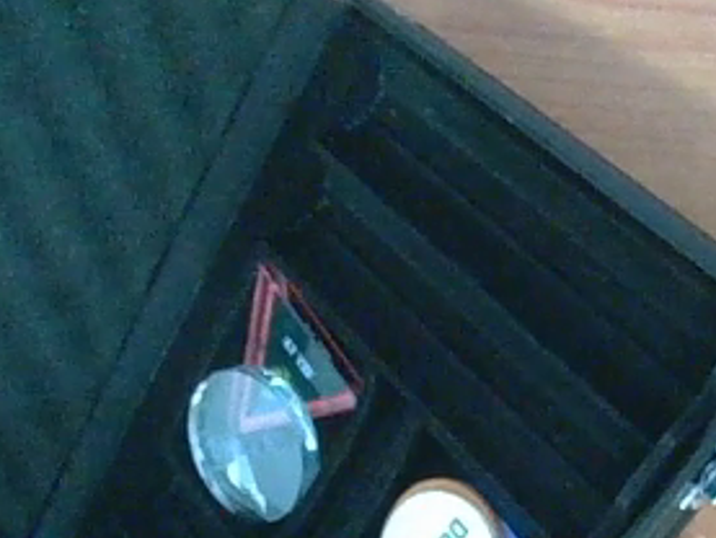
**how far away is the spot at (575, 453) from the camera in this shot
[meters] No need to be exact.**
The camera is 0.30 meters from the spot at (575, 453).

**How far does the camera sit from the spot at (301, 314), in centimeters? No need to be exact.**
The camera is 39 centimeters from the spot at (301, 314).

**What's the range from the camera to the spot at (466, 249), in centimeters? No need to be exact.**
35 centimeters from the camera.

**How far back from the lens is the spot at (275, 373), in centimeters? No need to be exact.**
That's 39 centimeters.

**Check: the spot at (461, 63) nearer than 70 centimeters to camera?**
yes

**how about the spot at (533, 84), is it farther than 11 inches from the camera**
yes

